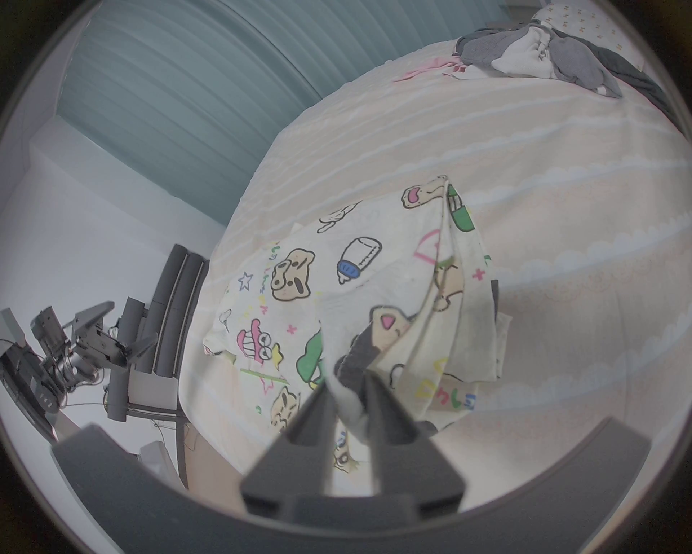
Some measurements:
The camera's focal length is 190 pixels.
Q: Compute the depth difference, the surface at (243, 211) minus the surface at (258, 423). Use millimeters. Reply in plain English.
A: The depth of the surface at (243, 211) minus the depth of the surface at (258, 423) comes out to 375mm.
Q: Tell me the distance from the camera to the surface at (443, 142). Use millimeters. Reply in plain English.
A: The camera sees the surface at (443, 142) at a depth of 179mm.
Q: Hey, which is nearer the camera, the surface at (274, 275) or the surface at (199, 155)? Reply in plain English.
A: Between the surface at (274, 275) and the surface at (199, 155), the lens is nearest to the surface at (274, 275).
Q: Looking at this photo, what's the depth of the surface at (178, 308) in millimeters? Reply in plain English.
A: The range from the camera to the surface at (178, 308) is 1294mm.
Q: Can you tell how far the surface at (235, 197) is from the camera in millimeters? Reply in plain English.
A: Relative to the camera, the surface at (235, 197) sits at a depth of 1612mm.
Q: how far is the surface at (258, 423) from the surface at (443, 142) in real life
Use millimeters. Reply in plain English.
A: Straight-line distance, the surface at (443, 142) to the surface at (258, 423): 392mm.
